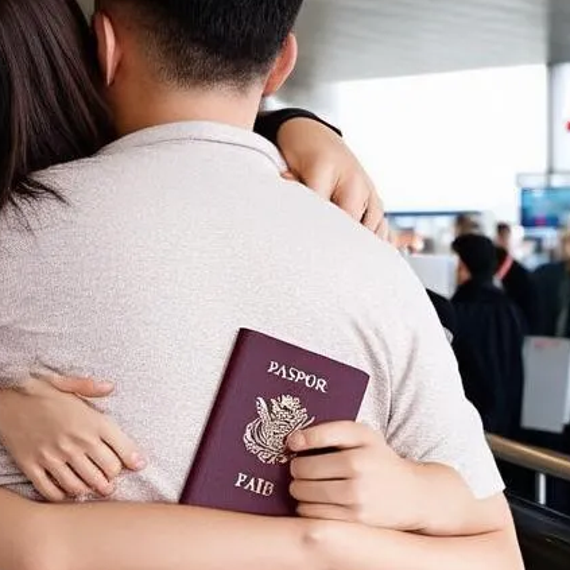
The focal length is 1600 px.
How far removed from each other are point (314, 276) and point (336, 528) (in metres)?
0.20

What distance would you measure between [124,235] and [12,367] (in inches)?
5.6

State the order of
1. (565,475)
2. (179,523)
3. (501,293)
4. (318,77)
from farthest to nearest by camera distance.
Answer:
(318,77) → (501,293) → (565,475) → (179,523)

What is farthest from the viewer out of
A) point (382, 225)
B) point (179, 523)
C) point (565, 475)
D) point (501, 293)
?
point (501, 293)

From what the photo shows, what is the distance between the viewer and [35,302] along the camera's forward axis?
49.0 inches

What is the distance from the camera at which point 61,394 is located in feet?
3.98

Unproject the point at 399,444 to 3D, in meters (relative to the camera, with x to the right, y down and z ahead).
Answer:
(0.09, 0.13, 1.33)

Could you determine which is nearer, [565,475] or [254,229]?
[254,229]

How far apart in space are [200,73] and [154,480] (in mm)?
332

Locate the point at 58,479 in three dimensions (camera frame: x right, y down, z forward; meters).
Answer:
(-0.17, 0.15, 1.22)

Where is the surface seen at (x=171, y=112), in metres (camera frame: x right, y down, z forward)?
(-0.09, -0.14, 1.32)

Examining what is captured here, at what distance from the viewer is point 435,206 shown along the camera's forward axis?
1758 centimetres

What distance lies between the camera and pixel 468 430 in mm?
1346

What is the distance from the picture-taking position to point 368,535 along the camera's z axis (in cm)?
125

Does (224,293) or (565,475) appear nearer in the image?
(224,293)

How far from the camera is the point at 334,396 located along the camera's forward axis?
1.25m

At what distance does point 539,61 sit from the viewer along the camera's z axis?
17.5 m

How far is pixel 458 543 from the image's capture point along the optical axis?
1.33 metres

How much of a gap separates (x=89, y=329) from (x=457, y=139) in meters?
16.6

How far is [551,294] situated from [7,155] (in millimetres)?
9323

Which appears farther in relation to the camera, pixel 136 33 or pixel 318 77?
pixel 318 77

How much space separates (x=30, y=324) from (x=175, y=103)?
0.22 m

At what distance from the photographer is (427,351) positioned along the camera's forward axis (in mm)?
1295
